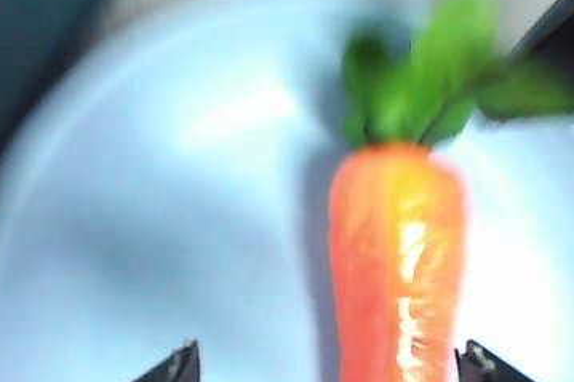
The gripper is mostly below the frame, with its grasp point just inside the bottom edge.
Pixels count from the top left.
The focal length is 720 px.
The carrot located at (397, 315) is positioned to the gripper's right.
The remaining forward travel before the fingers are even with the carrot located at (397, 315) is 7.5 cm.
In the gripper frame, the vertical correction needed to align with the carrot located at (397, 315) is 2.9 cm down.
